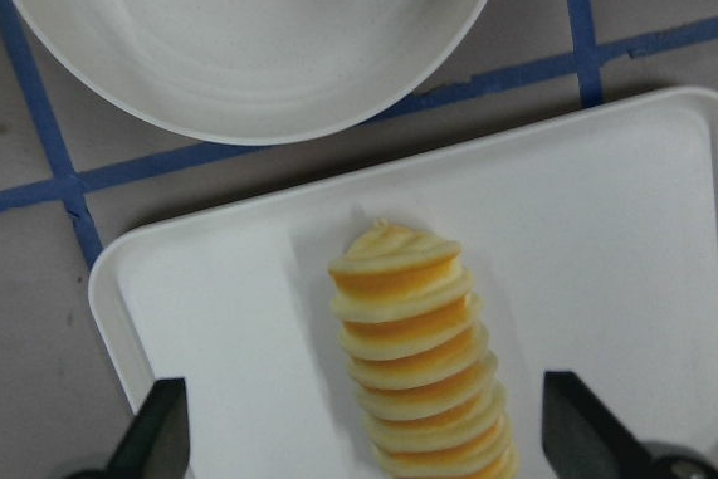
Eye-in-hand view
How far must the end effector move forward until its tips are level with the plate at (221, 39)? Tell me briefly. I'd say 3.9 in.
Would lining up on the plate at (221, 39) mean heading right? no
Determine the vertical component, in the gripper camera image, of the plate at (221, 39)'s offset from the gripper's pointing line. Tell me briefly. Looks like 4.2 in up.
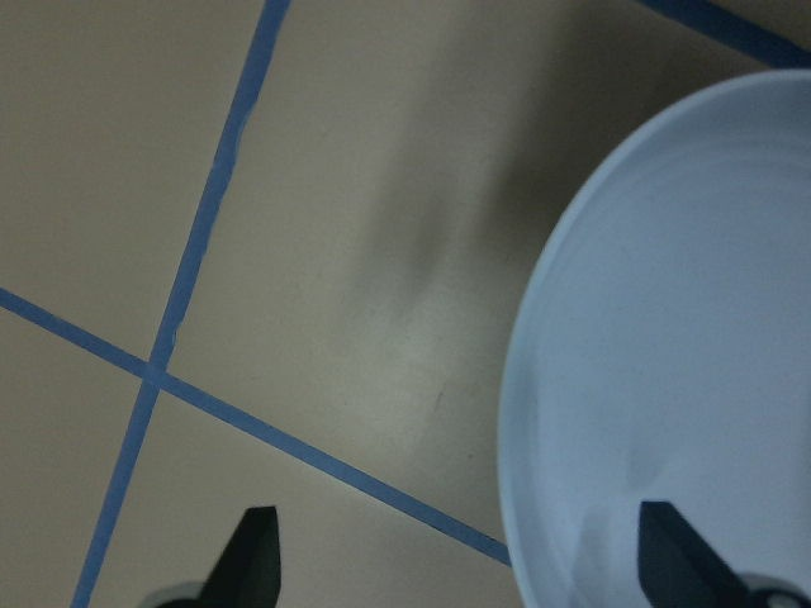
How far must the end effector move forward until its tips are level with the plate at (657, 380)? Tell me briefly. I'd say 2.9 in.
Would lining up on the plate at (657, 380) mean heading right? yes
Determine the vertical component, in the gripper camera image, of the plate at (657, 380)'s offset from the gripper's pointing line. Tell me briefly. Looks like 0.8 in up.
